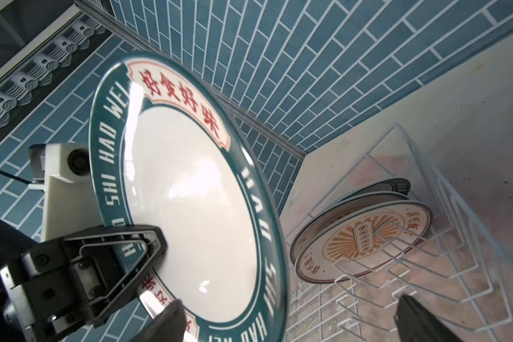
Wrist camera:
Prompt: Which half of the picture would contain the part of the dish rack at (458, 271), right or left, after a flip that keeps the left and right edges where they are?
Response: Right.

Prompt: Suppose the plate at (178, 178) moved straight down the image without any sideways drift. Would it end up in the left half of the frame?
Response: Yes.

Prompt: Would the plate at (178, 178) sit on the right once the photo is rotated through 180 degrees?
Response: Yes.

Prompt: Is the dish rack at (458, 271) most distant from the right or left edge of the photo?
Response: Left.

